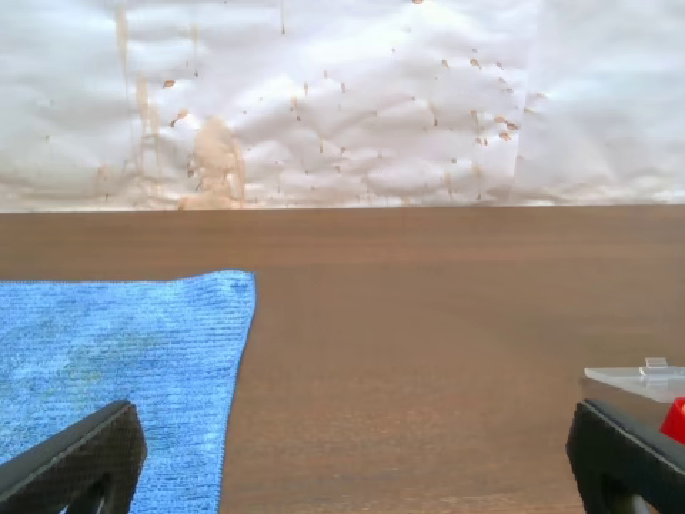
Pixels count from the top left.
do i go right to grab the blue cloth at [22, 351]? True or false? false
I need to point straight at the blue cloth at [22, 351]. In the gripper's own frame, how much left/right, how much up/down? It's 26.9 centimetres left and 15.4 centimetres down.
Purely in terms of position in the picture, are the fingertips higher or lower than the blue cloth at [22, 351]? The fingertips are lower in the picture.
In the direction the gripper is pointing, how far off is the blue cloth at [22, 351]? That'd be 20.5 centimetres.
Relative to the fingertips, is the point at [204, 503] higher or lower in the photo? In the photo, the point at [204, 503] appears lower than the fingertips.
